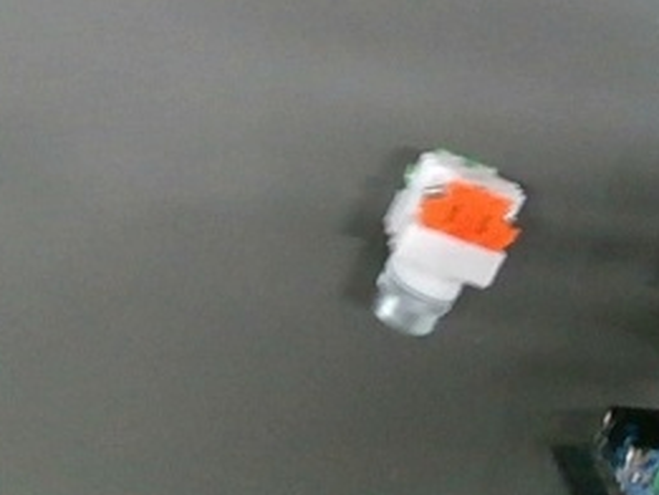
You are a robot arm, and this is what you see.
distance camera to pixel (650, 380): 403 mm
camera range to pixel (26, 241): 360 mm
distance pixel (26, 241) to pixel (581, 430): 235 mm
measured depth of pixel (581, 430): 414 mm
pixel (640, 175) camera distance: 360 mm
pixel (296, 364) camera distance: 392 mm
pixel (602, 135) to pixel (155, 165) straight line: 161 mm
